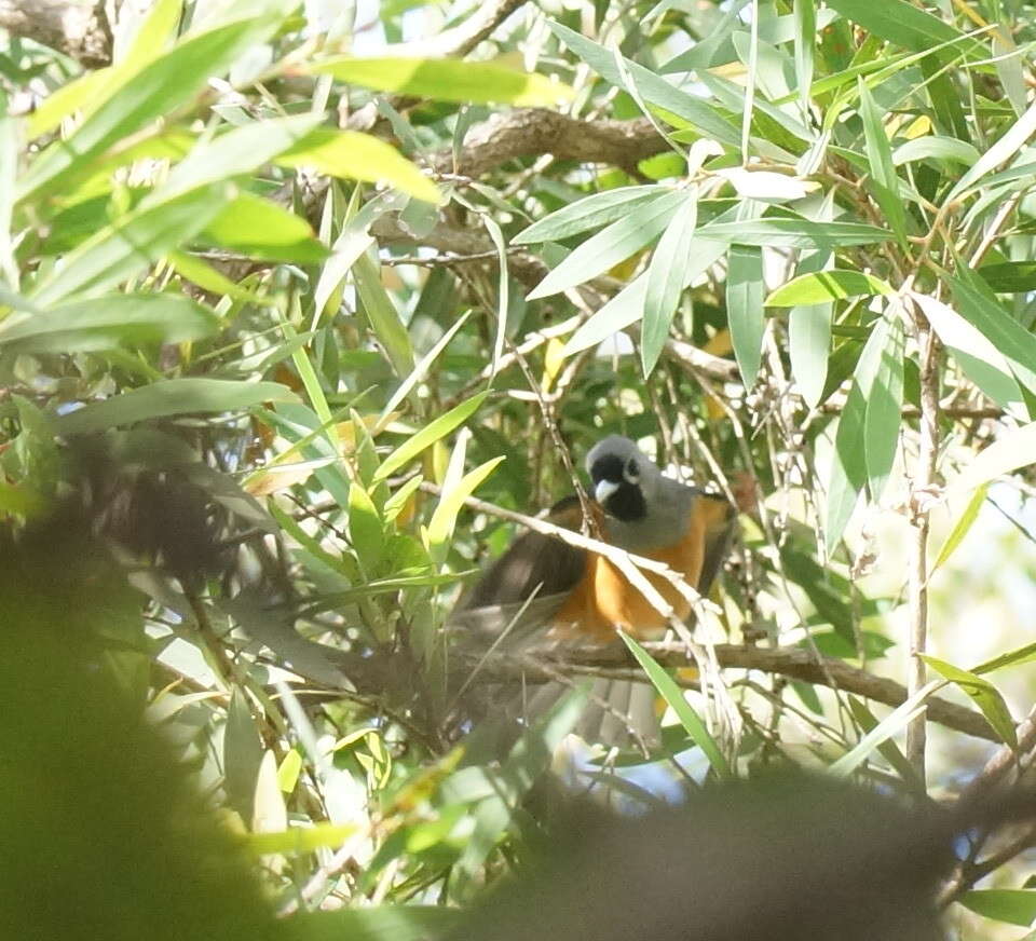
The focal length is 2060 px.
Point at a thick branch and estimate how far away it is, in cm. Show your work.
Location: (744, 659)
Endpoints: (480, 655), (981, 716)
Size in pixels = sqrt((981 - 480)^2 + (716 - 655)^2) = 505 px
Real size: about 15.3 cm
Depth = focal length * real size / size in pixels = 2060 * 15.3 / 505 = 62.4 cm
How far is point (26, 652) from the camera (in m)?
0.368
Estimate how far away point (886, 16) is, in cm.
53.3
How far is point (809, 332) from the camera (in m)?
0.543
